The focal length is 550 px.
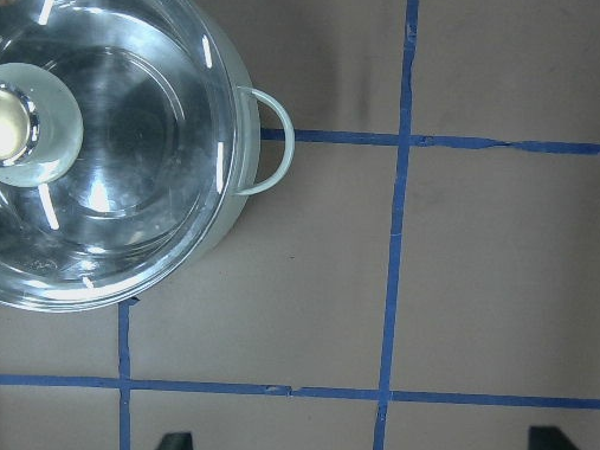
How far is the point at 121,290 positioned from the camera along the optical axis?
0.371m

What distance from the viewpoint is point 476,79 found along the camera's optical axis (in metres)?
0.470

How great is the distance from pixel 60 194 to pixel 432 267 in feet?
1.023

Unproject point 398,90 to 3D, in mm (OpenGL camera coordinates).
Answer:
(85, 116, -473)

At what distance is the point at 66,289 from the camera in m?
0.380

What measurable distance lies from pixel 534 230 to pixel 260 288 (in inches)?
9.97

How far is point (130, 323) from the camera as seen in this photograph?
0.510 metres

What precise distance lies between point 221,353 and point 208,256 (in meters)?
0.093

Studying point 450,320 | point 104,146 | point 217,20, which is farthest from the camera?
point 450,320

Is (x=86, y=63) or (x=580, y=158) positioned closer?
(x=86, y=63)

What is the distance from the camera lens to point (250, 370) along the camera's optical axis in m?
0.513

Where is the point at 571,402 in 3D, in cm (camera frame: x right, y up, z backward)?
(25.9, -16.9, -50.9)

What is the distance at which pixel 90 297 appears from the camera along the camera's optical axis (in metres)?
0.374

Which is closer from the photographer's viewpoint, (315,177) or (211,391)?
(315,177)

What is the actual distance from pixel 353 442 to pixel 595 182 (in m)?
0.328

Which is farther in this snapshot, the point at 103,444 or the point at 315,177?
the point at 103,444

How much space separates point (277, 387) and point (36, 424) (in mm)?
234

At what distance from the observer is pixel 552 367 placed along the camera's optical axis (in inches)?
19.85

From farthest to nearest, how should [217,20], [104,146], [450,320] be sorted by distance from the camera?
[450,320]
[217,20]
[104,146]

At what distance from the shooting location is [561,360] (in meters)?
0.503

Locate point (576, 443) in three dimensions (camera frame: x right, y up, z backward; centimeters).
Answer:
(26.9, -21.2, -51.5)

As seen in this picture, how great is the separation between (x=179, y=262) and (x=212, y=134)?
8.7 centimetres

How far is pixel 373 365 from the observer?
1.669 feet
